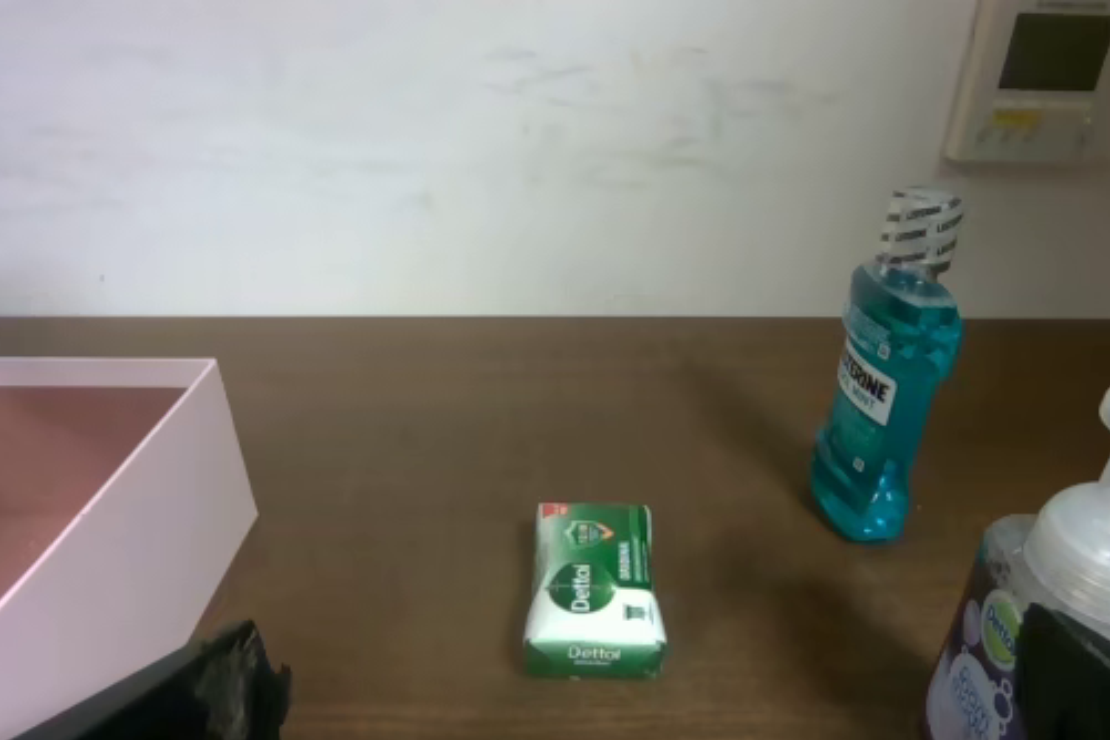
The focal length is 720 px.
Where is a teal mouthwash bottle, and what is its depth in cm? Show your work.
Pixel: (898, 317)
Opposite edges: (857, 538), (930, 192)
Span in pixels = sqrt((930 - 857)**2 + (538 - 192)**2) = 354 px
True span ~ 17.5 cm
Depth = focal length * true span / span in pixels = 720 * 17.5 / 354 = 35.6 cm
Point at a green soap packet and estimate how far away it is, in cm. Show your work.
Pixel: (592, 639)
Opposite edges: (532, 590), (652, 590)
Span in pixels = 652 - 532 = 120 px
True span ~ 5.0 cm
Depth = focal length * true span / span in pixels = 720 * 5.0 / 120 = 30.0 cm
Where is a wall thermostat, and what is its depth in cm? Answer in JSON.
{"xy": [1095, 74], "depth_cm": 56.1}
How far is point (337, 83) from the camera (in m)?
0.526
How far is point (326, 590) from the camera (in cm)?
33.5
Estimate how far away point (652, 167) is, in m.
0.575
